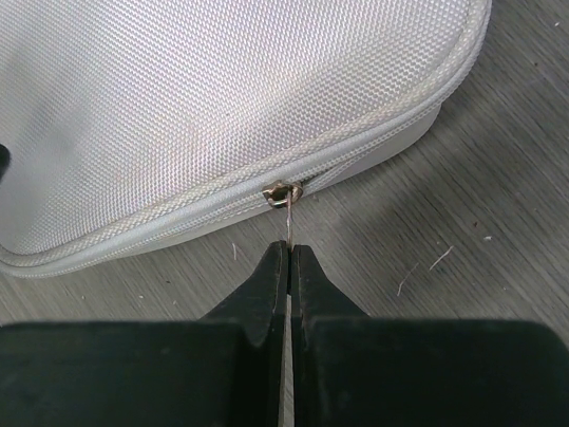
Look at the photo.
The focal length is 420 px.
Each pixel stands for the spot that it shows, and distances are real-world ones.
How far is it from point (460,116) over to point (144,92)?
About 15.1 centimetres apart.
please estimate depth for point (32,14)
I'd say 16.0 centimetres.
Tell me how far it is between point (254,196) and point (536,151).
About 14.6 centimetres apart.
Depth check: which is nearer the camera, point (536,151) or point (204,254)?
Closer: point (536,151)
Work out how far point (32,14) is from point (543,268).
It comes to 25.1 centimetres.
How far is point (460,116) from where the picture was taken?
The depth is 20.5 centimetres.
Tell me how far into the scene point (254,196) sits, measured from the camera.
Approximately 14.1 centimetres.
